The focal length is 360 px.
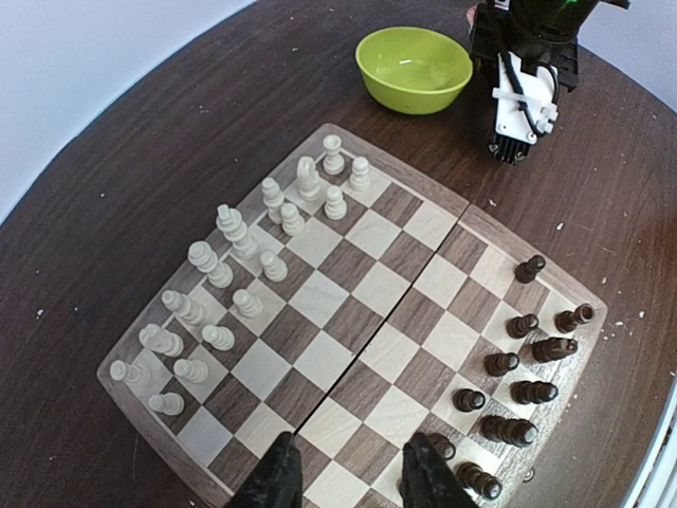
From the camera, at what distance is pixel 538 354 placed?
0.212m

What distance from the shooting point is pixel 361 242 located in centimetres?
25.2

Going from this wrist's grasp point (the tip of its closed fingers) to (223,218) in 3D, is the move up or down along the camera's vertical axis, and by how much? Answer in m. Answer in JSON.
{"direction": "up", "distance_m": 0.080}

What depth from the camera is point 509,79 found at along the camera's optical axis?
246 mm

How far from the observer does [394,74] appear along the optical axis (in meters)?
0.336

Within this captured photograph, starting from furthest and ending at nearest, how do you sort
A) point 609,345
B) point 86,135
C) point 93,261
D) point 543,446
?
point 86,135 > point 93,261 > point 609,345 > point 543,446

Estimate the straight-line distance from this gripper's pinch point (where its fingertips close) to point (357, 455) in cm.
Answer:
12.5

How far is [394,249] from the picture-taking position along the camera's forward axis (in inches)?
9.84

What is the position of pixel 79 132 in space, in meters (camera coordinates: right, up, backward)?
(-0.360, 0.176, -0.362)

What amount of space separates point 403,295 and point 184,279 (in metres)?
0.159

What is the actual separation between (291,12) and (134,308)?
1.448 feet

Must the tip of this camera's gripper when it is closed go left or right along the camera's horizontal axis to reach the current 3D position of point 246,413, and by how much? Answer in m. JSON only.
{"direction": "left", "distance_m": 0.066}

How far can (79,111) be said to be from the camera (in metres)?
0.354

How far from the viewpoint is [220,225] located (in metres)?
0.209

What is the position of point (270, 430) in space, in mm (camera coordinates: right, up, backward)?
(-50, -105, -205)

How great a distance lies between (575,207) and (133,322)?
15.61 inches

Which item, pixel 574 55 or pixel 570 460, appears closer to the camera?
pixel 570 460

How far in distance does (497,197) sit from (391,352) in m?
0.173

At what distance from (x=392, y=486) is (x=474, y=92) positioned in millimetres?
380

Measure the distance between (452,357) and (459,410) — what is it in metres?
0.035

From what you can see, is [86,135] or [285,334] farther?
[86,135]

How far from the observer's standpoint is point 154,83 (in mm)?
374

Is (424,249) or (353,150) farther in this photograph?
(353,150)

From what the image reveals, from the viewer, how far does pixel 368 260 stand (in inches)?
9.74

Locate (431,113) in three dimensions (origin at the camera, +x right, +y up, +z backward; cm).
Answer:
(8.4, 15.3, -33.4)

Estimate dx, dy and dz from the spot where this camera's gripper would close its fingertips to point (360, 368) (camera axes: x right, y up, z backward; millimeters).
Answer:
(6, -13, -127)

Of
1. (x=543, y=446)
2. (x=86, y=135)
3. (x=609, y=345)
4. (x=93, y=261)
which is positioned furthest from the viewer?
(x=86, y=135)
